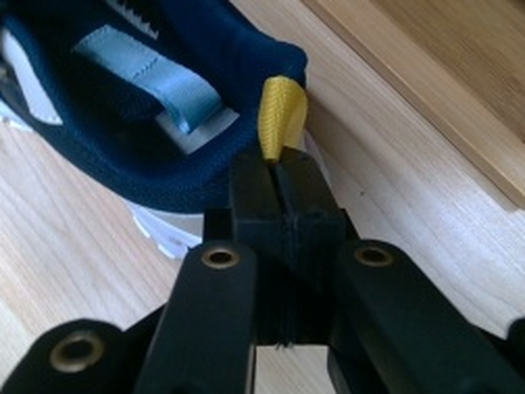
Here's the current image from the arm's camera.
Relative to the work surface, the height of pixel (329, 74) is 0.000 meters.
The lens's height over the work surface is 0.207 meters.
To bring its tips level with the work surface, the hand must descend 0.096 meters.
